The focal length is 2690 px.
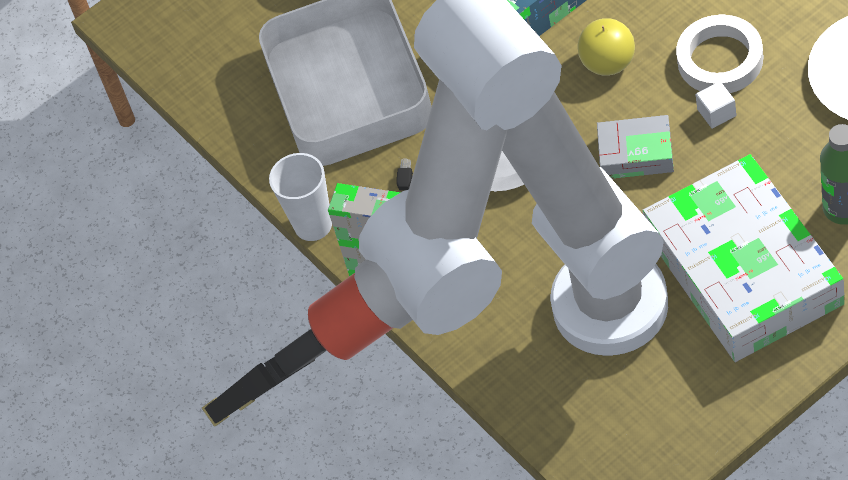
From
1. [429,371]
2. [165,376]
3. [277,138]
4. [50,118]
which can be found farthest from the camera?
[50,118]

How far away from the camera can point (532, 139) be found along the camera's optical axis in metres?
2.841

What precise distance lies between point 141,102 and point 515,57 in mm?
1936

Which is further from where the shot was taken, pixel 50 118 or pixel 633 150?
pixel 50 118

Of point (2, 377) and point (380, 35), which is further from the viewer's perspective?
point (2, 377)

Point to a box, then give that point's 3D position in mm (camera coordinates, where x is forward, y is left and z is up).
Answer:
[635, 146], at (3344, -263, 116)

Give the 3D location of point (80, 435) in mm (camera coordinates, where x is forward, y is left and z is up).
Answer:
(4198, 536, -305)

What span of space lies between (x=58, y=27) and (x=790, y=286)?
1.880 m

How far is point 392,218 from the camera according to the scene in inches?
110.30

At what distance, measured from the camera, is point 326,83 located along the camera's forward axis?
350.7cm

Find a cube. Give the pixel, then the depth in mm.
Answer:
[716, 104], 3354 mm

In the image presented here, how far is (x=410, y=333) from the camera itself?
3281 millimetres

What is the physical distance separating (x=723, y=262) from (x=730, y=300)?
5.4 cm

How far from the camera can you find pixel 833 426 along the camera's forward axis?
400.6 cm

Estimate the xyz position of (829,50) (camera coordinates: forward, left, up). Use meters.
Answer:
(3.403, -0.513, 0.240)

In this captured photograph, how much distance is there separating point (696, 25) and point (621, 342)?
48.0 centimetres

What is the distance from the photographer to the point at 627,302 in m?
3.188

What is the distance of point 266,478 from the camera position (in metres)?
4.105

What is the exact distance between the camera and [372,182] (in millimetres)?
3413
